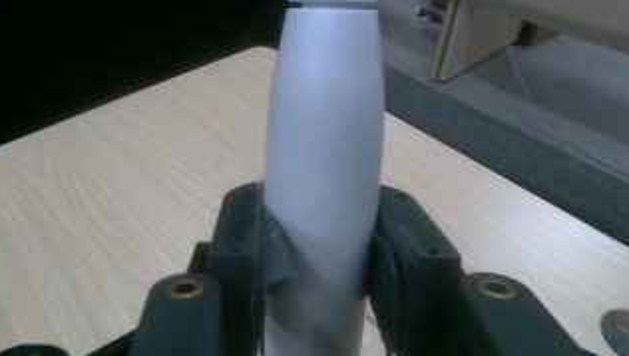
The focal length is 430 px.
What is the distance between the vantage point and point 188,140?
1.547 ft

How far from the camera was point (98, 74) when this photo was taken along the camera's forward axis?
60.8 cm

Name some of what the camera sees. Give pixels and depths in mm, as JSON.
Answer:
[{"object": "white electric toothbrush", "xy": [321, 150], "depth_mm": 84}]

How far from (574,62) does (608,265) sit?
1.62m

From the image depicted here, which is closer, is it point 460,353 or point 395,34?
point 460,353

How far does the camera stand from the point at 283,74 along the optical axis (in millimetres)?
85

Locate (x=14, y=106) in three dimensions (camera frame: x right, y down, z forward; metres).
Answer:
(-0.402, -0.097, 0.545)

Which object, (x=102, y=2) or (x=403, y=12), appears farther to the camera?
(x=403, y=12)

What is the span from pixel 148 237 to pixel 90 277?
0.188ft

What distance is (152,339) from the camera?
0.06 meters

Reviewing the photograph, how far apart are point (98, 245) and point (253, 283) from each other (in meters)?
0.35

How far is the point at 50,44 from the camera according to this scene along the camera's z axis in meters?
0.55

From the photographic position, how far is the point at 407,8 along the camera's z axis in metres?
2.09

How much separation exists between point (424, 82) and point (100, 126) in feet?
4.41

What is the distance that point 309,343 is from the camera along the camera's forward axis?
9.3 cm

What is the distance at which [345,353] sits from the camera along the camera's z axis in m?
0.10

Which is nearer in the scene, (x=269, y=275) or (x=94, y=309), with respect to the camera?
(x=269, y=275)

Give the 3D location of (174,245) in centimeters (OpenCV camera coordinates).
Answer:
(-12.3, 5.9, 36.8)
